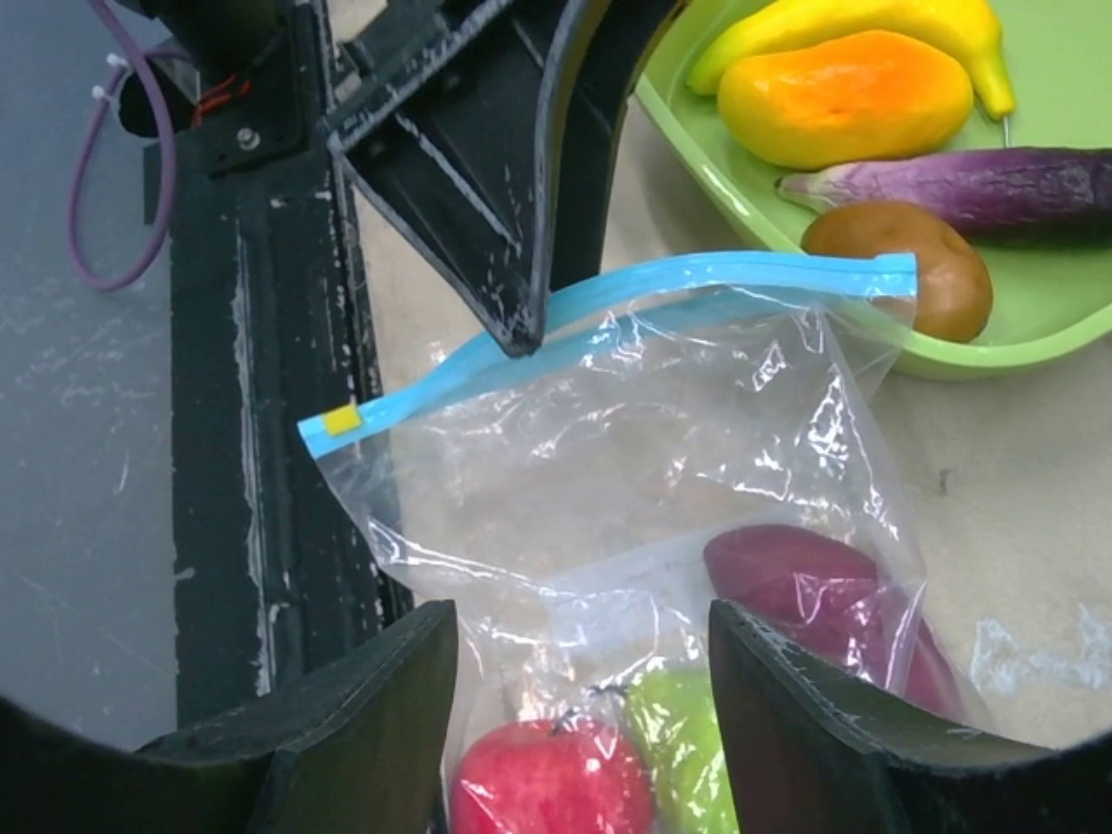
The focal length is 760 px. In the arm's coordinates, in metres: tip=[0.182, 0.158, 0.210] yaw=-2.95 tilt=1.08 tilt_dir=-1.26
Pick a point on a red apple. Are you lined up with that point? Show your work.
Red apple: at (548, 777)
Where the gripper would land if lowered straight down: (679, 654)
Gap right in the picture ≈ -0.043 m
Gap up in the picture ≈ -0.044 m
Picture right, in the arm's axes = (cos(yaw), sin(yaw)) = (cos(-2.95), sin(-2.95)) = (-0.982, -0.190)
Picture up, in the arm's axes = (-sin(yaw), cos(yaw)) = (0.190, -0.982)
Move = gap right · picture right + gap up · picture up = -0.043 · (-0.982, -0.190) + (-0.044) · (0.190, -0.982) = (0.034, 0.051) m
Target = tip + move = (0.182, 0.158) + (0.034, 0.051) = (0.216, 0.209) m
Length of the move = √(0.034² + 0.051²) = 0.061 m
Lined up (within 0.02 m)? 0.061 ≥ 0.02, so no
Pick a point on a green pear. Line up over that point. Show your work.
Green pear: at (666, 702)
Where the gripper would land if lowered straight down: (679, 654)
Gap right in the picture ≈ -0.003 m
Gap up in the picture ≈ -0.019 m
Picture right, in the arm's axes = (cos(yaw), sin(yaw)) = (cos(-2.95), sin(-2.95)) = (-0.982, -0.190)
Picture up, in the arm's axes = (-sin(yaw), cos(yaw)) = (0.190, -0.982)
Move = gap right · picture right + gap up · picture up = -0.003 · (-0.982, -0.190) + (-0.019) · (0.190, -0.982) = (-0.001, 0.019) m
Target = tip + move = (0.182, 0.158) + (-0.001, 0.019) = (0.181, 0.177) m
Length of the move = √((-0.001)² + 0.019²) = 0.019 m
Lined up before moving (within 0.02 m)? 0.019 < 0.02, so yes
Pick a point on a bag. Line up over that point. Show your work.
Bag: at (640, 469)
Where the gripper would land if lowered straight down: (679, 654)
Gap right in the picture ≈ -0.013 m
Gap up in the picture ≈ 0.082 m
Picture right, in the arm's axes = (cos(yaw), sin(yaw)) = (cos(-2.95), sin(-2.95)) = (-0.982, -0.190)
Picture up, in the arm's axes = (-sin(yaw), cos(yaw)) = (0.190, -0.982)
Move = gap right · picture right + gap up · picture up = -0.013 · (-0.982, -0.190) + 0.082 · (0.190, -0.982) = (0.028, -0.078) m
Target = tip + move = (0.182, 0.158) + (0.028, -0.078) = (0.210, 0.080) m
Length of the move = √(0.028² + (-0.078)²) = 0.083 m
Lined up before moving (within 0.02 m)? 0.083 ≥ 0.02, so no
